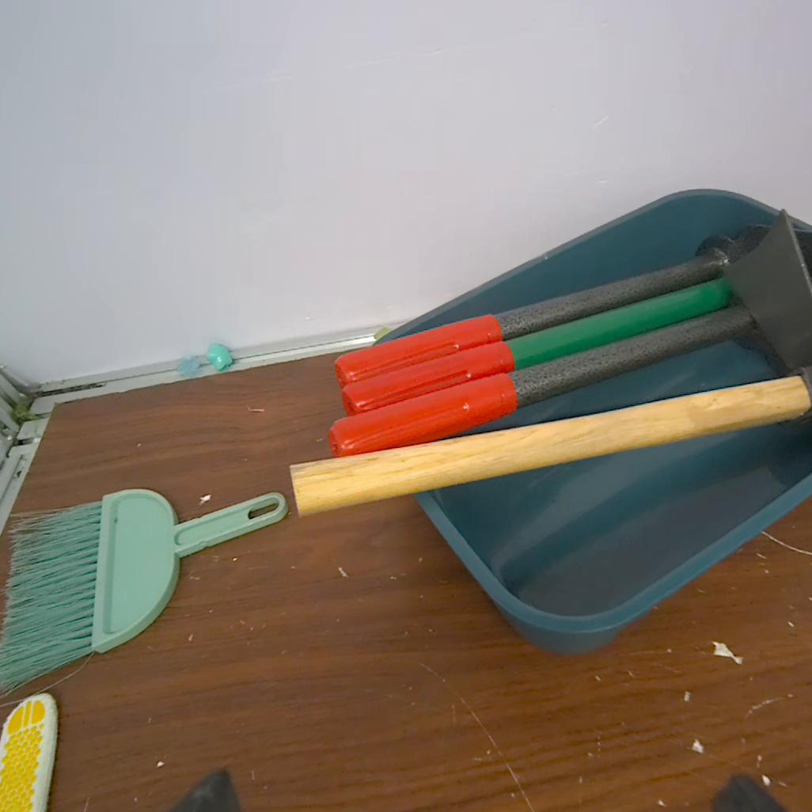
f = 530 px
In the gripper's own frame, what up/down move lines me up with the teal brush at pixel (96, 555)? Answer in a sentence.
The up/down move of the end effector in its own frame that lines it up with the teal brush at pixel (96, 555) is 12.1cm down.
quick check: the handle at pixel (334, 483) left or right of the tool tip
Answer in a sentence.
Relative to the gripper, the handle at pixel (334, 483) is on the left.
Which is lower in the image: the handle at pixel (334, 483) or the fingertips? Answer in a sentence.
The fingertips are lower in the image.
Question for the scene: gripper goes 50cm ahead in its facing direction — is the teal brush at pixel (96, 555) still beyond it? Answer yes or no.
No.
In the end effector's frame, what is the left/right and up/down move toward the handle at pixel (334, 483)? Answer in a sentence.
The in-plane displacement from the gripper axis to the handle at pixel (334, 483) amounts to 6.7cm left and 3.3cm down.
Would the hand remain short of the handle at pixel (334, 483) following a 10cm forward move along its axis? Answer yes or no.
Yes.
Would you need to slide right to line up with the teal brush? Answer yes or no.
No.
